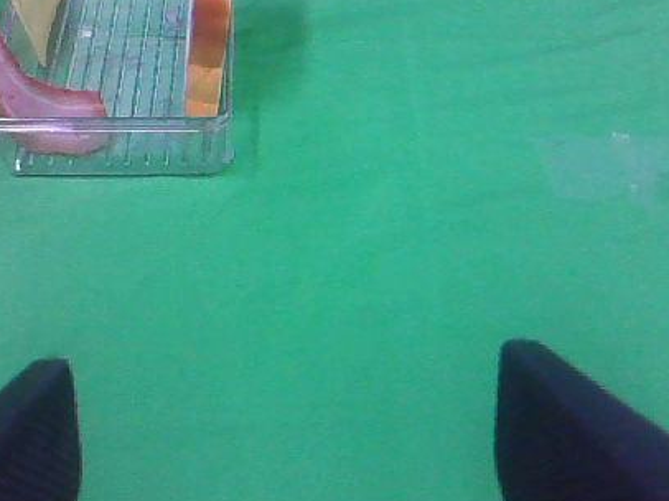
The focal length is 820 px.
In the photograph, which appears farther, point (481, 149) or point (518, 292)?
point (481, 149)

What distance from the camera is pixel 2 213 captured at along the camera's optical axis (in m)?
0.436

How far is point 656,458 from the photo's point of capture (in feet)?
0.293

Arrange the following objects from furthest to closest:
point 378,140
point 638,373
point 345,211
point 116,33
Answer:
point 116,33
point 378,140
point 345,211
point 638,373

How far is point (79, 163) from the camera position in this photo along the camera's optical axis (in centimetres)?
45.5

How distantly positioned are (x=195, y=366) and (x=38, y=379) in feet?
0.951

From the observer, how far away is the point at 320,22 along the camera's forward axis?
54.3cm

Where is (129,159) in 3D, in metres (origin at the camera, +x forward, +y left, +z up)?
(0.456, 0.116, 0.052)

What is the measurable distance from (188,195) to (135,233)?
0.122ft

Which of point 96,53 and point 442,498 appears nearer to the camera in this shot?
point 442,498

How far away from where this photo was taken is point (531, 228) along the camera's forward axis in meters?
0.453

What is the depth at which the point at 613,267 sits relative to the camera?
0.441 metres

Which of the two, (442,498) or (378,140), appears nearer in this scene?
(442,498)

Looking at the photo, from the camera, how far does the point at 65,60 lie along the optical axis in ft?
1.667

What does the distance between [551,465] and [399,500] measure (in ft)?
0.886

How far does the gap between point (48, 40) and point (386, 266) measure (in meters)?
0.269

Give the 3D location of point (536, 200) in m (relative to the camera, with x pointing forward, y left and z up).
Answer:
(0.465, -0.111, 0.028)

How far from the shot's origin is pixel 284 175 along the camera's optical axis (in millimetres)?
464

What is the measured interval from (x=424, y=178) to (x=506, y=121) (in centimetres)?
7.1

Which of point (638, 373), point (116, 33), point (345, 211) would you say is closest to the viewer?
point (638, 373)

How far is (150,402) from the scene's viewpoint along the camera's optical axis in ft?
1.245

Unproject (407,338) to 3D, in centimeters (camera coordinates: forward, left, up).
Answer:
(40.8, -3.5, -4.3)

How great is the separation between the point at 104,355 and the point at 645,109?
0.348m
